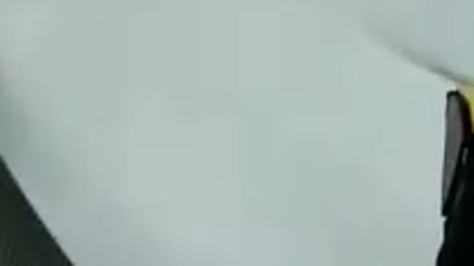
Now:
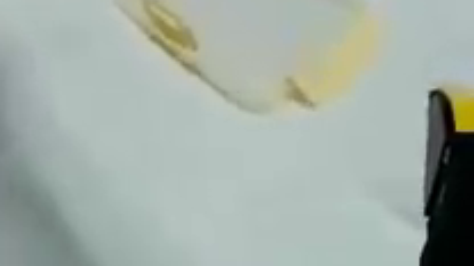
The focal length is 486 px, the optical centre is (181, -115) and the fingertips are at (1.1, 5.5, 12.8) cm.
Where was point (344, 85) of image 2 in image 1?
out of view
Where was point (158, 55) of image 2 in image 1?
out of view
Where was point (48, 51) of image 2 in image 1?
out of view
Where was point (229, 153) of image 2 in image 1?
[240, 6]
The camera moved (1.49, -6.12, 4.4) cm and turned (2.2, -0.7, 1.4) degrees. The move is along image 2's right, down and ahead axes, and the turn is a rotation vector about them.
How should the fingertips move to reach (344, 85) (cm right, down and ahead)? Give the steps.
Match in image 1: out of view, so can't triangulate
Depth by eye ≈ 24.6 cm
Right of the camera ≈ 9.2 cm
Down from the camera ≈ 11.3 cm
Offset = (right, down, depth) − fingertips = (9.2, 11.3, 24.6) − (1.1, 5.5, 12.8) = (8.1, 5.8, 11.8) cm
Between the fingers? no
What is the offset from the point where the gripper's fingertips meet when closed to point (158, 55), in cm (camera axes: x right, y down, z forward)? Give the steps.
Match in image 1: out of view, so can't triangulate
Depth by eye ≈ 30.9 cm
Right of the camera ≈ -1.5 cm
Down from the camera ≈ 11.4 cm
Offset = (right, down, depth) − fingertips = (-1.5, 11.4, 30.9) − (1.1, 5.5, 12.8) = (-2.6, 5.9, 18.1) cm
Between the fingers? no
